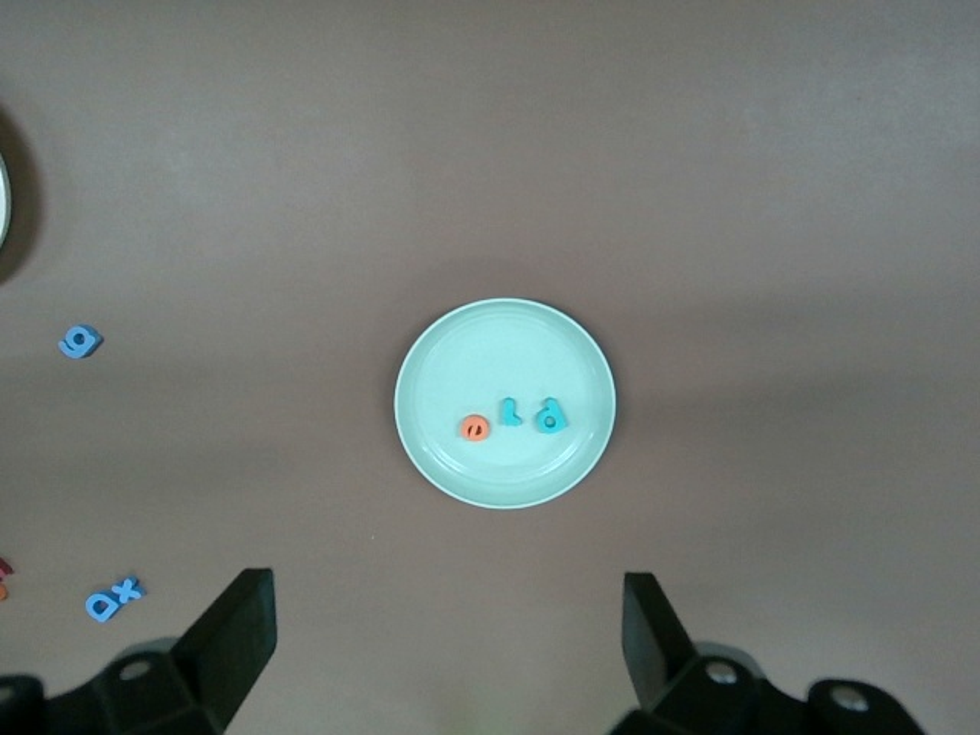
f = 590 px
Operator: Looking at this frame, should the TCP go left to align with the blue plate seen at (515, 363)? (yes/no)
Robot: No.
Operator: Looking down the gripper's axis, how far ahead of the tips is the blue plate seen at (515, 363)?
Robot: About 0.384m.
